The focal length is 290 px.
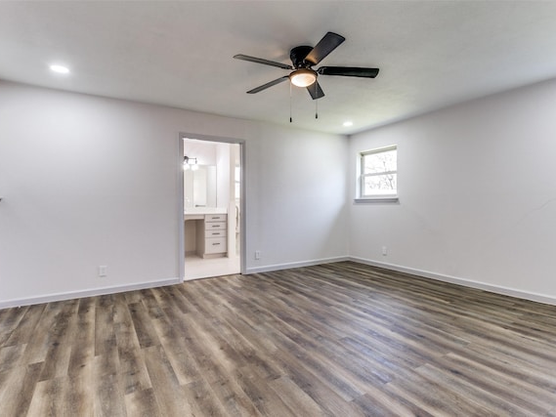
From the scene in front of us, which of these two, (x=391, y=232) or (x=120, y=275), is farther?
(x=391, y=232)

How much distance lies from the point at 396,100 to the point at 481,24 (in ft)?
5.26

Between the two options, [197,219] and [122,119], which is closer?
[122,119]

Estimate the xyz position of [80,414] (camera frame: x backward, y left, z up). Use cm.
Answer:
(-156, 104, -109)

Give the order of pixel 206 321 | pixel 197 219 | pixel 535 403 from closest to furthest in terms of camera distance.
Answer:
pixel 535 403, pixel 206 321, pixel 197 219

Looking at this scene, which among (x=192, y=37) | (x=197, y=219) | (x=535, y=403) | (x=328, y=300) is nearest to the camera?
(x=535, y=403)

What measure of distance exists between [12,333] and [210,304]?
5.60 ft

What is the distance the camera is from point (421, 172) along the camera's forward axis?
14.8 feet

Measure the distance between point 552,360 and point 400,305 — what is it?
132 centimetres

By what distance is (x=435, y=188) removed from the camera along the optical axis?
4.31 m

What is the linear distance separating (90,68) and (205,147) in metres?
4.03

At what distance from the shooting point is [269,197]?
4.91m

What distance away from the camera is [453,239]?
407cm

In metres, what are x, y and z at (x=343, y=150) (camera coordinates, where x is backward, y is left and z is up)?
(-5.77, -1.30, 1.14)

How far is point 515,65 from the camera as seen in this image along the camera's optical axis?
283 cm

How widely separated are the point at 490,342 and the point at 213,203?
5787 millimetres

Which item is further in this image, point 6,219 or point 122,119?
point 122,119

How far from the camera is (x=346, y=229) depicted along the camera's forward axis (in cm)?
583

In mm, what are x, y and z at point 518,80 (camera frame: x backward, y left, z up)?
(-3183, -2648, 1409)

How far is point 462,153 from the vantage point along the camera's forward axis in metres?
3.97

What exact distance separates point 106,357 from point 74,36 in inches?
98.2

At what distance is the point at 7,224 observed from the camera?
3240 mm

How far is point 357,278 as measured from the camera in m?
4.38
